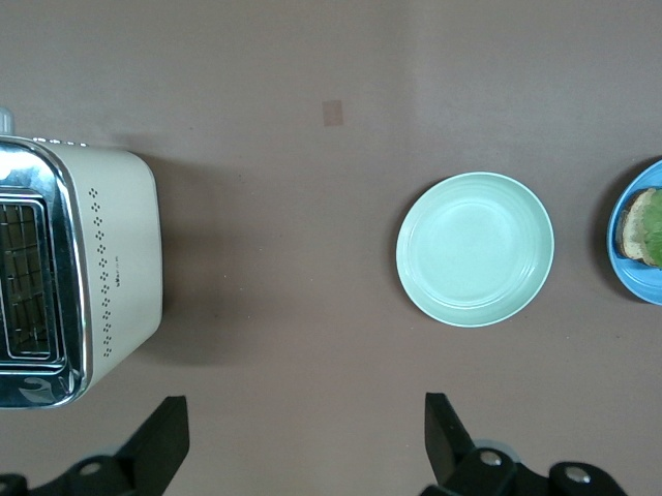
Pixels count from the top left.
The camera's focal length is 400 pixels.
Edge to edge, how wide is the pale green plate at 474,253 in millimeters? 197
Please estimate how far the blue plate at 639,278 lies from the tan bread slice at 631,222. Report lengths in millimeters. 79
